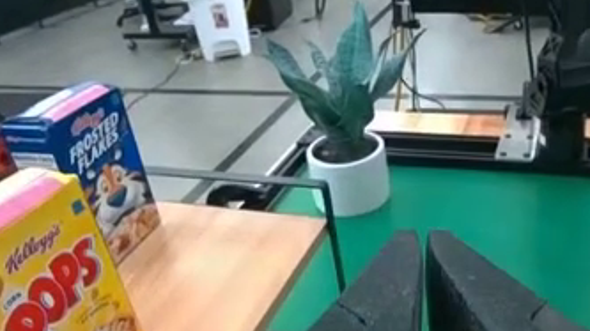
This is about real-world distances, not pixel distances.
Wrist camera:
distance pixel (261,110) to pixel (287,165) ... 2503 millimetres
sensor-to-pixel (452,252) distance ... 91 millimetres
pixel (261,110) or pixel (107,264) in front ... Pixel (107,264)
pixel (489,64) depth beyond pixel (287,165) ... 2566 millimetres
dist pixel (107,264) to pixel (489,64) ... 3390 millimetres
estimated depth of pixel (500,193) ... 695 millimetres
